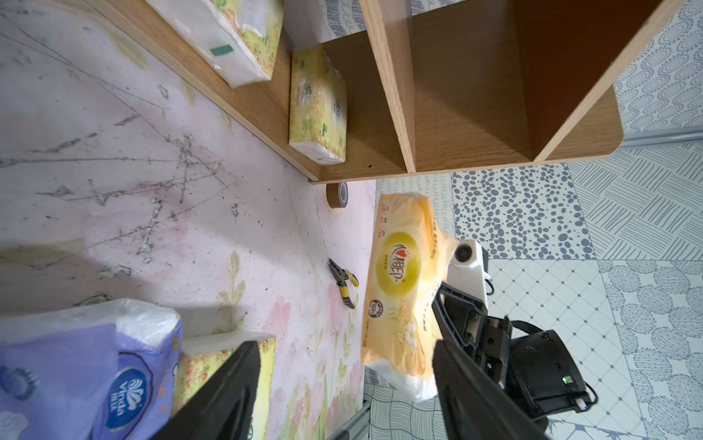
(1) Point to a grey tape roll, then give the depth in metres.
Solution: (337, 194), 0.47m
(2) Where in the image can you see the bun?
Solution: not in view
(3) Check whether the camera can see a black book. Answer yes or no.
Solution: no
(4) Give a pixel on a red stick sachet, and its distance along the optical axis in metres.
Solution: not in view
